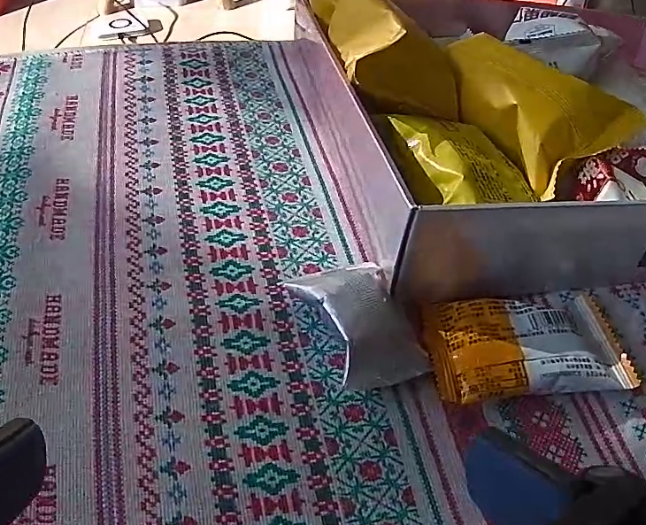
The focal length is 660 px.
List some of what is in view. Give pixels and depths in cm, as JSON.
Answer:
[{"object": "orange-and-white snack packet", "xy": [529, 347], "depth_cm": 21.8}, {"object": "small silver-grey pouch", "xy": [360, 321], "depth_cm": 21.5}]

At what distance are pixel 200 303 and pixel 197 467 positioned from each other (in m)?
0.066

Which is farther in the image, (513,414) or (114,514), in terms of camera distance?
(513,414)

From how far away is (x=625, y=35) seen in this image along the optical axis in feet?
1.316

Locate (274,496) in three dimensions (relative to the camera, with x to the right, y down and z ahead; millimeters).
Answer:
(-13, 69, 186)

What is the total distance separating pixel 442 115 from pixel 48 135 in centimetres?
18.5

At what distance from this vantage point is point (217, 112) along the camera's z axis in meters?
0.328

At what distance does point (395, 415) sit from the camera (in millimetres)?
213

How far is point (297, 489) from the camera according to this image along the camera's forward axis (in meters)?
0.189

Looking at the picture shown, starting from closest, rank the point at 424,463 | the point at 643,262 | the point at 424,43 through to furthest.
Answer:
the point at 424,463
the point at 643,262
the point at 424,43

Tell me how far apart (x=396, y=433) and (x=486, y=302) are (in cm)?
6.1

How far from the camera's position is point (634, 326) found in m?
0.246

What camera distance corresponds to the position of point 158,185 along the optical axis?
0.281m

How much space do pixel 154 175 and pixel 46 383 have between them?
117mm

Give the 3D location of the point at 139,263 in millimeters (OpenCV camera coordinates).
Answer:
(-70, 0, 246)

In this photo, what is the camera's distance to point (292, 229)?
27.1 centimetres

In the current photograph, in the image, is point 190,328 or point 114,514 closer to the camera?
point 114,514

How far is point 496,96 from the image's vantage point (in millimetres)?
278
